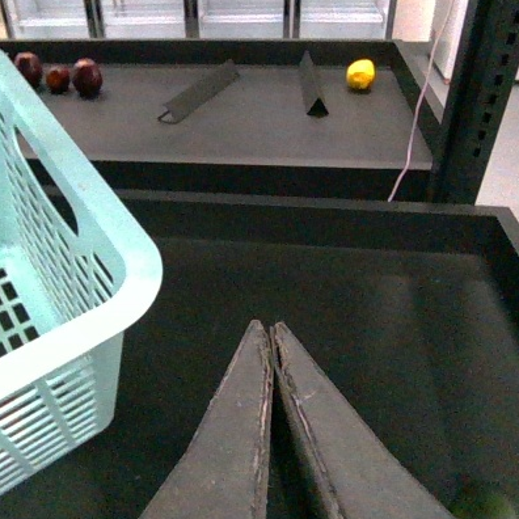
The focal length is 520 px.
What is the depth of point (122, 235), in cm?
26.6
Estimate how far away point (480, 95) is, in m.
0.679
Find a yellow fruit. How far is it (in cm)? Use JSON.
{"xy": [362, 75], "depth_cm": 128.1}
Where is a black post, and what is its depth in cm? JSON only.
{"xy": [493, 49], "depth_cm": 63.7}
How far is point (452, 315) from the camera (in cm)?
65.9
